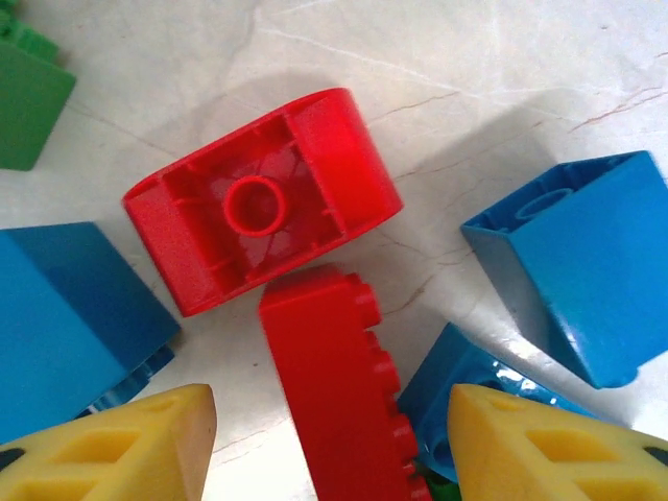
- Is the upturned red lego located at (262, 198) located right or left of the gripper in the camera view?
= left
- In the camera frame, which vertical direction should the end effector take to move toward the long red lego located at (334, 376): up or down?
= up
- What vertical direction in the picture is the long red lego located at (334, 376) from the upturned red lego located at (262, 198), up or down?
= down
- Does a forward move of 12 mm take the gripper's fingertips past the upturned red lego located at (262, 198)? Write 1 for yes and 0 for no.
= 0
